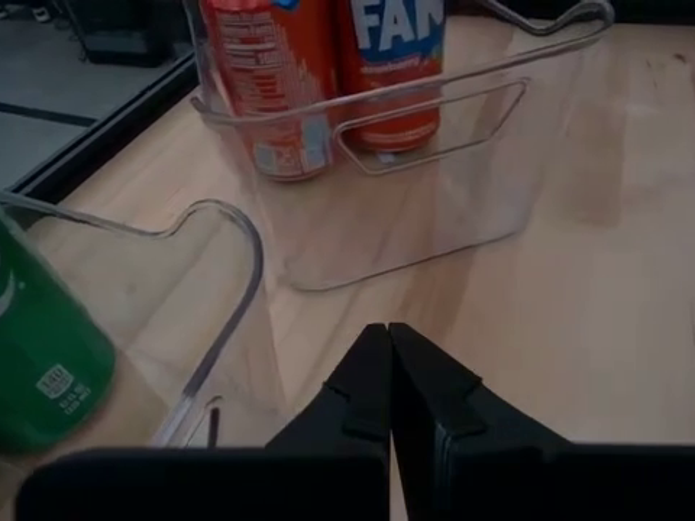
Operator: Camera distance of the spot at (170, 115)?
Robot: around 0.390 m
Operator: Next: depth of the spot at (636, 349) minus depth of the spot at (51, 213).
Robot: around -0.111 m
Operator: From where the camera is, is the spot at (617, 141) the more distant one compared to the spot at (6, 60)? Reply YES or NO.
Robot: NO
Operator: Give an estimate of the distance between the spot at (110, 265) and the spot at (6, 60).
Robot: around 3.546 m
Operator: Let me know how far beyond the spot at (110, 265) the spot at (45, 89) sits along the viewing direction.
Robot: around 2.276 m
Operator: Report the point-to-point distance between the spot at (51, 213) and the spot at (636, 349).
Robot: around 0.352 m
